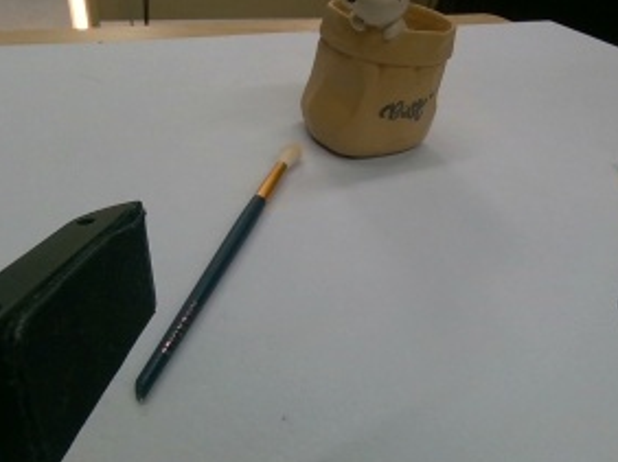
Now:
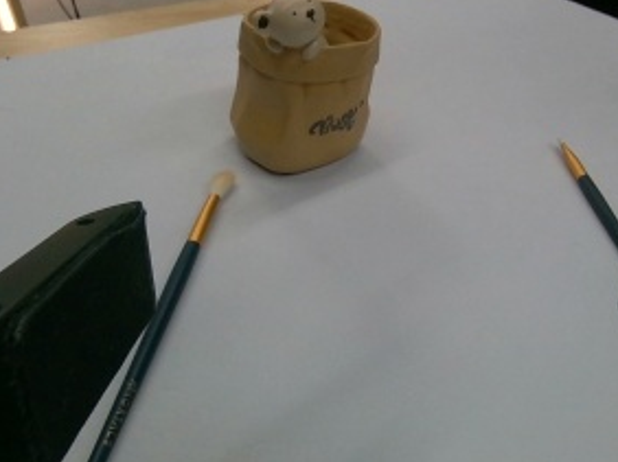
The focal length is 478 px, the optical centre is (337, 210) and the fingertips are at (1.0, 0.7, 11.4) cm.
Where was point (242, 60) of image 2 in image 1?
[321, 42]
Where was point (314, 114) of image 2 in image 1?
[386, 97]
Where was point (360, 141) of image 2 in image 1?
[424, 137]
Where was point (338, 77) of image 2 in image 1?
[413, 63]
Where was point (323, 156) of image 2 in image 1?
[389, 143]
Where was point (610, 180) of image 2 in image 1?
out of view
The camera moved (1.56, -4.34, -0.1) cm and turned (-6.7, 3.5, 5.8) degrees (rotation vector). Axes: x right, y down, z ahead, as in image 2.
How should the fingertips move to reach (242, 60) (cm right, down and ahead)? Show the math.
Same point in image 1: (321, 42)
Lens distortion: small
With the camera's turn undone = (321, 42) rotated by (6.7, -3.5, -5.8) degrees = (269, -21)
Shift in y = -21 - 60 = -81 px
Pixels from centre = -21 - 210 = -231 px
Depth = (focal length * move down - pixels from centre * move ahead) / shift = (478 * (-4.34) - (-231) * (-0.1)) / (-81) = (-2074.52 - 23.1) / (-81) = -2097.62 / (-81) = 25.9 cm
Right of the camera = (x - centre x) * depth / focal length = (242 - 337) * 25.9 / 478 = -5.1 cm
Down from the camera = (y - centre y) * depth / focal length = (60 - 210) * 25.9 / 478 = -8.1 cm
From the fingertips = (right, down, depth) - fingertips = (-5.1, -8.1, 25.9) - (1.0, 0.7, 11.4) = (-6.1, -8.8, 14.5) cm
Between the fingers? no
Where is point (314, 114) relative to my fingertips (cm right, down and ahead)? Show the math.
Same point in image 1: (386, 97)
Lens distortion: small
With the camera's turn undone = (386, 97) rotated by (6.7, -3.5, -5.8) degrees = (343, 34)
Shift in y = 34 - 114 = -80 px
Pixels from centre = 34 - 210 = -176 px
Depth = (focal length * move down - pixels from centre * move ahead) / shift = (478 * (-4.34) - (-176) * (-0.1)) / (-80) = (-2074.52 - 17.6) / (-80) = -2092.12 / (-80) = 26.2 cm
Right of the camera = (x - centre x) * depth / focal length = (314 - 337) * 26.2 / 478 = -1.3 cm
Down from the camera = (y - centre y) * depth / focal length = (114 - 210) * 26.2 / 478 = -5.3 cm
From the fingertips = (right, down, depth) - fingertips = (-1.3, -5.3, 26.2) - (1.0, 0.7, 11.4) = (-2.3, -6.0, 14.8) cm
Between the fingers? no
